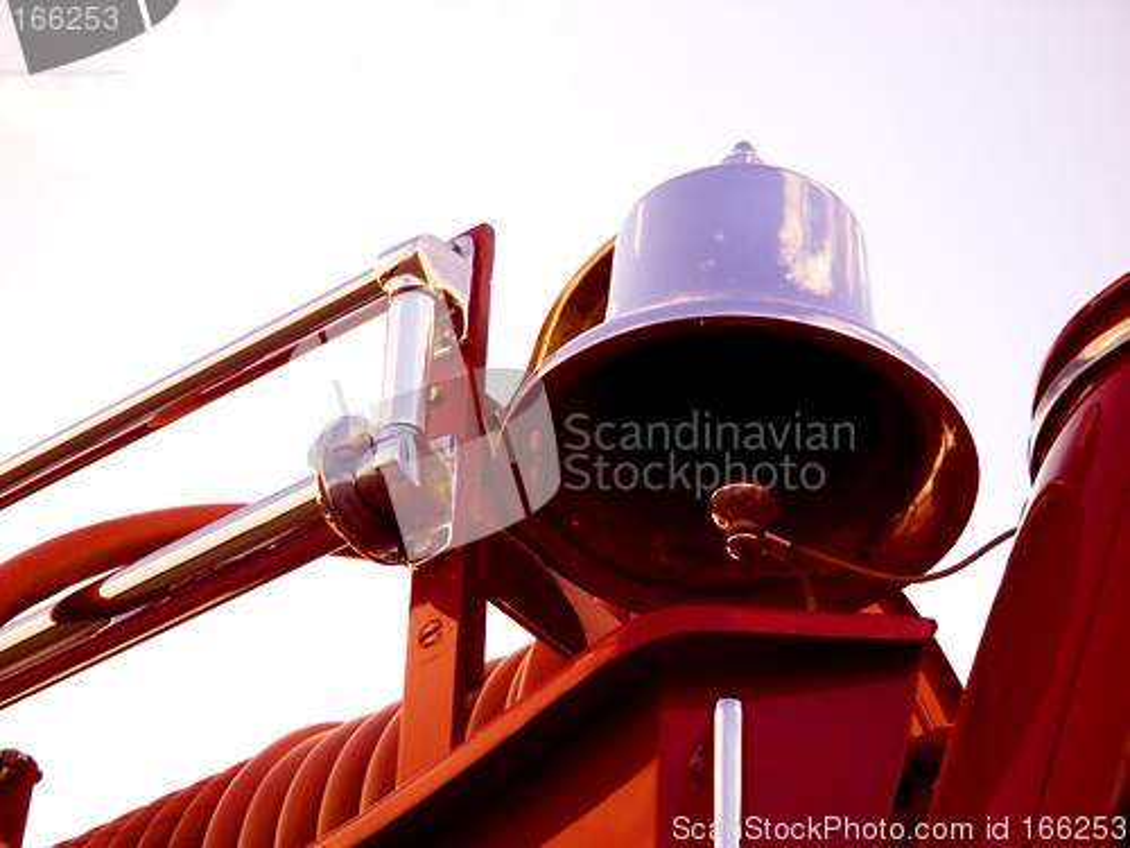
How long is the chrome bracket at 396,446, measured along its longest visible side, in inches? 8.0in.
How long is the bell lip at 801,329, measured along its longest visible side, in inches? 11.1in.
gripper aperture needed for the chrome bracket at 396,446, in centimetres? 7.6cm.
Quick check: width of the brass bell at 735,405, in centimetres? 29.3cm.
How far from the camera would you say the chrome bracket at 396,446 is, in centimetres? 160.3cm.
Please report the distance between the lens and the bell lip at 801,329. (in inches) 62.0in.
